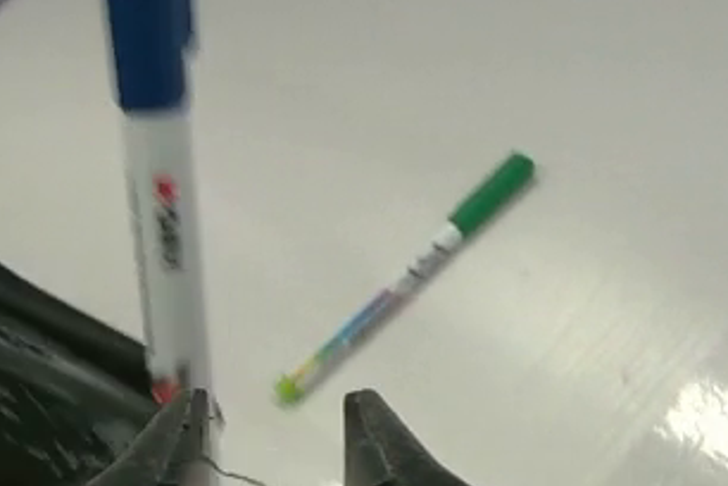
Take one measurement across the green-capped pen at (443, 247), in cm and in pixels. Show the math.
Actual span ≈ 14.4 cm
Opposite edges: (281, 406), (531, 161)
Apparent span = √((531 − 281)² + (406 − 161)²) = 350 px
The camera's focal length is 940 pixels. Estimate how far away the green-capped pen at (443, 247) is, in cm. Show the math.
Depth = focal length × actual span / apparent span = 940 × 14.4 / 350 = 38.7 cm
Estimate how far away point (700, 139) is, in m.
0.369
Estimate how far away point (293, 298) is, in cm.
41.2
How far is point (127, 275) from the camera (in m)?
0.465
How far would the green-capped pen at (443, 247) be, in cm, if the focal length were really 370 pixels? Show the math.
Depth = focal length × actual span / apparent span = 370 × 14.4 / 350 = 15.2 cm
